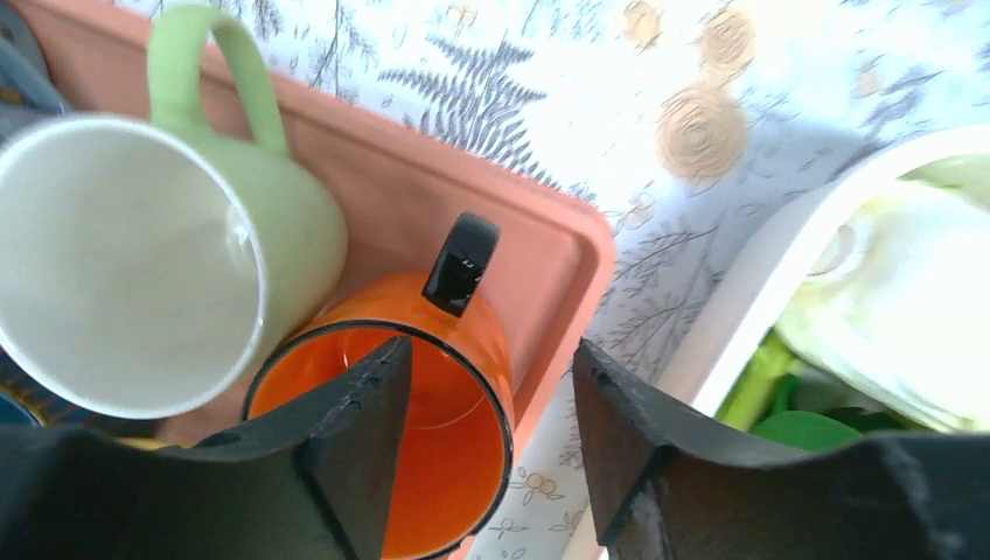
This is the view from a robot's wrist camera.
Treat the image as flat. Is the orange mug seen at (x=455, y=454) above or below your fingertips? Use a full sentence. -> The orange mug seen at (x=455, y=454) appears below the fingertips in the image.
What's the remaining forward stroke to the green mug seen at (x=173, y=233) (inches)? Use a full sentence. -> For the fingertips to be even with the green mug seen at (x=173, y=233), the arm must advance 2 inches.
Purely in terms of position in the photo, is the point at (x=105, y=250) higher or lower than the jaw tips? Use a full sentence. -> The point at (x=105, y=250) is higher in the photo.
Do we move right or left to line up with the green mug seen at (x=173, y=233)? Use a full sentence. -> Relative to the end effector, the green mug seen at (x=173, y=233) falls on the left.
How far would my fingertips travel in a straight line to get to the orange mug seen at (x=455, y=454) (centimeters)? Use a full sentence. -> Right now, the orange mug seen at (x=455, y=454) is 9 centimeters from the gripper tips.
